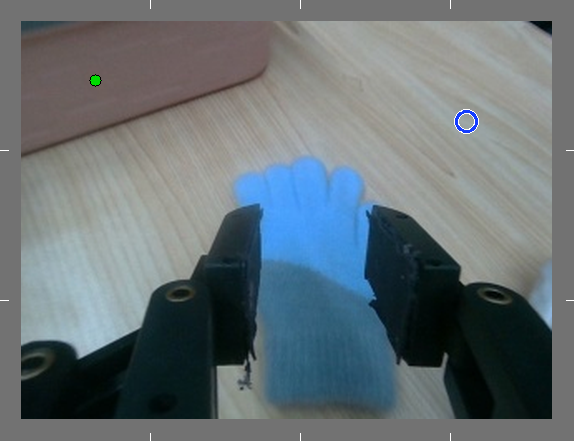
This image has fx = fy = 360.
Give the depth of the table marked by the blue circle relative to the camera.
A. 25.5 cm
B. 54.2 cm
A
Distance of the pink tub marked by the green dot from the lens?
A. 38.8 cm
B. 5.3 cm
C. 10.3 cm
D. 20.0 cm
D
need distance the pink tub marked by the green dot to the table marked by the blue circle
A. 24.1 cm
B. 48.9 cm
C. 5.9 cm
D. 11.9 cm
A
